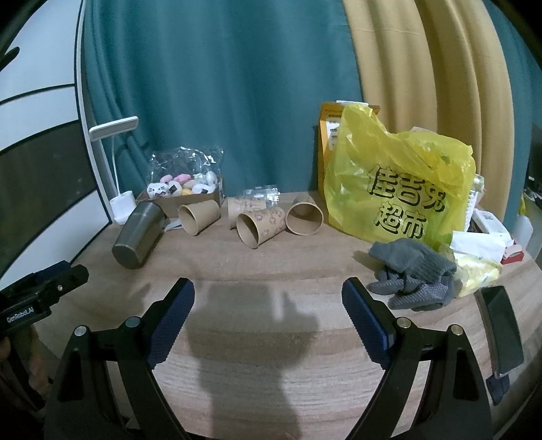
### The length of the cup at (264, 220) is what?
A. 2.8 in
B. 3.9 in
B

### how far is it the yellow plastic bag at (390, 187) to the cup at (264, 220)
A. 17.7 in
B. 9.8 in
B

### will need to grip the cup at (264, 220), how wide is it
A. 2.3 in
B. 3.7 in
A

